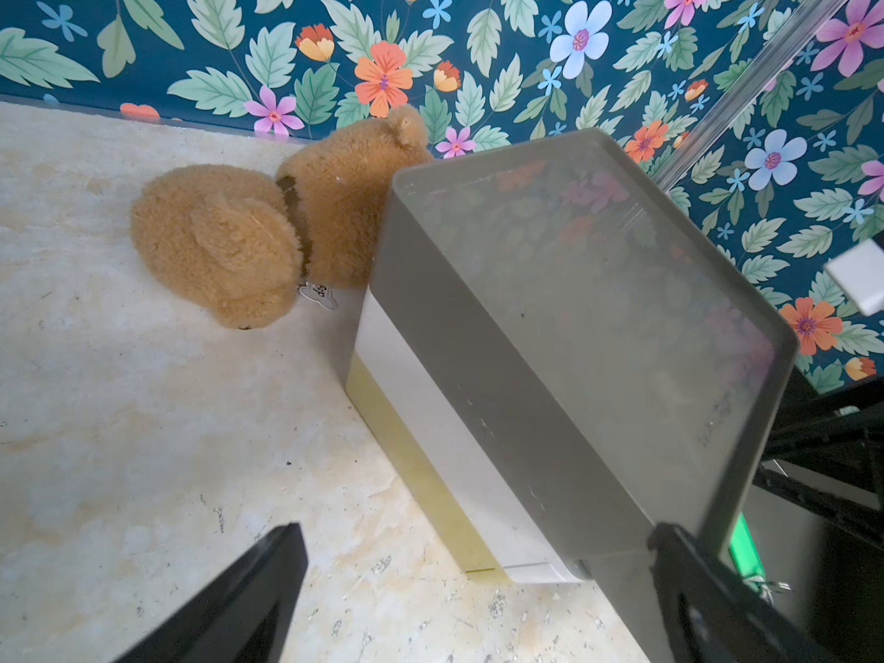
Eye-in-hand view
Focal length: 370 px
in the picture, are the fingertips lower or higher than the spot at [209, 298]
lower
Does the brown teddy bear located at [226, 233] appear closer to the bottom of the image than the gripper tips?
no
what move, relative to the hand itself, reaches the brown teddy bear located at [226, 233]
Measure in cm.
left by 16.5, then up by 3.5, then forward by 17.7
